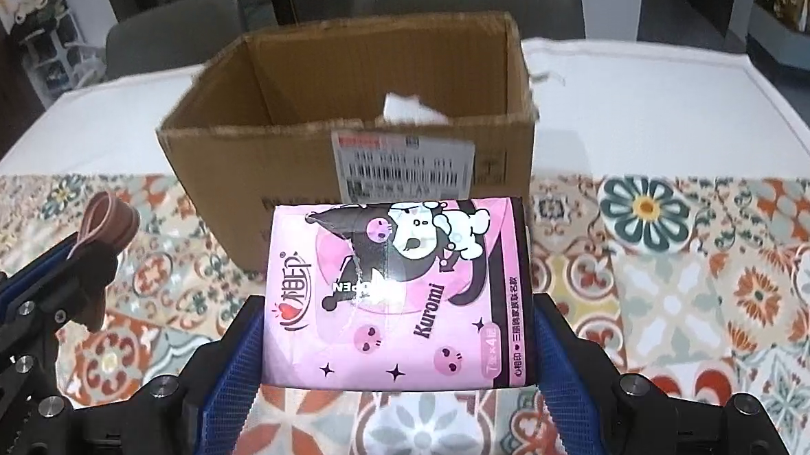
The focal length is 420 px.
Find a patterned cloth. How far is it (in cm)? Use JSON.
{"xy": [713, 289], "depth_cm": 25.9}
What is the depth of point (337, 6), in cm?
274.5
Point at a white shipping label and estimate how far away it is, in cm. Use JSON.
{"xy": [381, 168], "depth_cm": 22.5}
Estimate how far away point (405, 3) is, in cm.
62.3
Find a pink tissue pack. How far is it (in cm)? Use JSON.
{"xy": [415, 295], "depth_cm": 10.1}
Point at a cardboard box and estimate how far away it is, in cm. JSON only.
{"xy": [244, 140], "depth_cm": 22.6}
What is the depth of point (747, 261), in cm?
26.6
